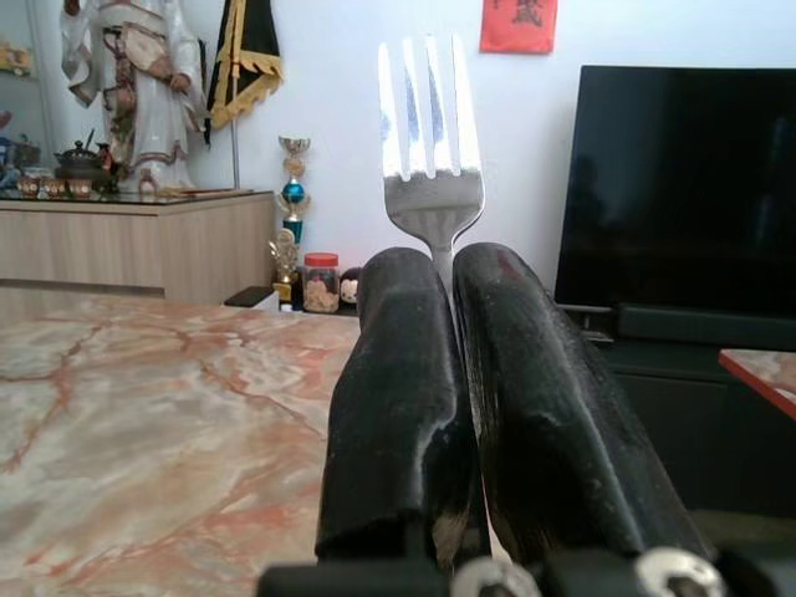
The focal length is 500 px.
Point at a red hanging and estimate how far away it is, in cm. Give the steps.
Location: (515, 26)
Opposite edges: (481, 27), (555, 27)
Span in the image = 555 − 481 = 74 px
True span ≈ 19.3 cm
Depth = focal length × true span ÷ span in the image = 500 × 19.3 ÷ 74 = 130.4 cm
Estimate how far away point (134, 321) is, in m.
0.826
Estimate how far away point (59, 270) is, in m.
1.069
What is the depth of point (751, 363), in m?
0.735
